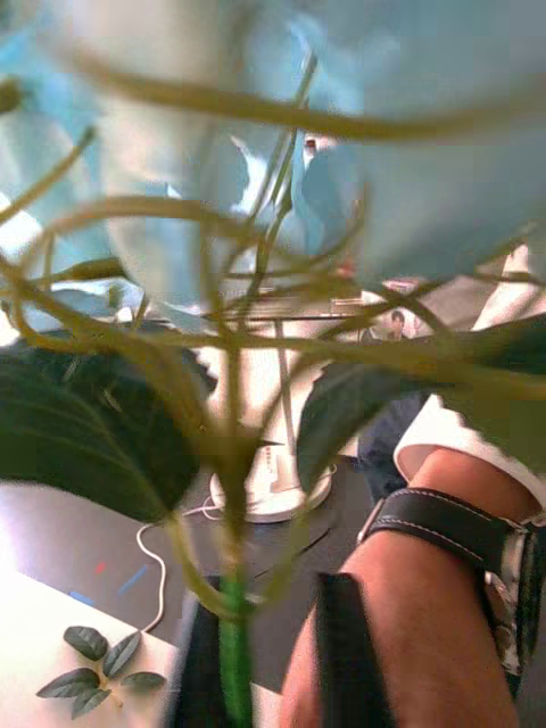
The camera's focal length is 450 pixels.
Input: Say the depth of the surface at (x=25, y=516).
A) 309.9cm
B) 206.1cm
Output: B) 206.1cm
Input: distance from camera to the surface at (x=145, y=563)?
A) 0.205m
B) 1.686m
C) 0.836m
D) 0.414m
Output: B) 1.686m
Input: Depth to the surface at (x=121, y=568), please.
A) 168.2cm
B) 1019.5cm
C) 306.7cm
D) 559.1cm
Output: A) 168.2cm
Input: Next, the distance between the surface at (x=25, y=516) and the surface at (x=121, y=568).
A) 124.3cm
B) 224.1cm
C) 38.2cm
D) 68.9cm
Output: D) 68.9cm
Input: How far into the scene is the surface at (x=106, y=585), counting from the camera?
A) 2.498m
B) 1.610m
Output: B) 1.610m
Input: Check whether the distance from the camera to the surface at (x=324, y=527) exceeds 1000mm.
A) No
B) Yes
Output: B) Yes
